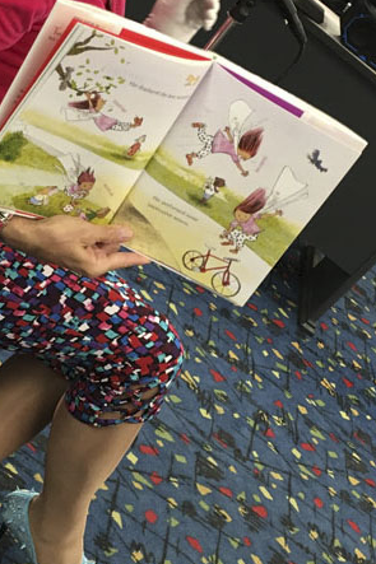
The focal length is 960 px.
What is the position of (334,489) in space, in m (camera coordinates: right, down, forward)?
(0.42, 0.60, 2.80)

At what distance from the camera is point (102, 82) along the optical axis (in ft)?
3.95

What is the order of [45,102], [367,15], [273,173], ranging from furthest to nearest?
[367,15]
[273,173]
[45,102]

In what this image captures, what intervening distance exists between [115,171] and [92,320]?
0.23m

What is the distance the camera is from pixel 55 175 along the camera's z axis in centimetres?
129

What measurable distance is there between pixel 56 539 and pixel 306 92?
182cm

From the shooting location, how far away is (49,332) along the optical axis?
143cm

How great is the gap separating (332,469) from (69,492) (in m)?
1.37

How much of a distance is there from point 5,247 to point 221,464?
1340 mm

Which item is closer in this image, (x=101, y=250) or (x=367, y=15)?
(x=101, y=250)

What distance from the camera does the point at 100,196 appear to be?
1.36 metres

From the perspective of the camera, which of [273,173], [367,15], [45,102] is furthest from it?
[367,15]

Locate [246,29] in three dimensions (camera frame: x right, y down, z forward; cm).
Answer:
(19, -81, 312)

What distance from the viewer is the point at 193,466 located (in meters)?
2.46

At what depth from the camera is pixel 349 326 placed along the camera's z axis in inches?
146

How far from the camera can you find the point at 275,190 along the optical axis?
55.8 inches

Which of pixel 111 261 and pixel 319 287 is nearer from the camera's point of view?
pixel 111 261

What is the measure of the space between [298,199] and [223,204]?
11 cm

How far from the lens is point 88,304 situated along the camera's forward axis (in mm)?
1412

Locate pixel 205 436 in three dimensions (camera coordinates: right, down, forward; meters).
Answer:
(0.05, 0.42, 2.59)

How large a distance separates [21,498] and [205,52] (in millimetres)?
977

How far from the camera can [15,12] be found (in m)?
1.17

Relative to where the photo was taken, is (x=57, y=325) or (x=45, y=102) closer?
(x=45, y=102)
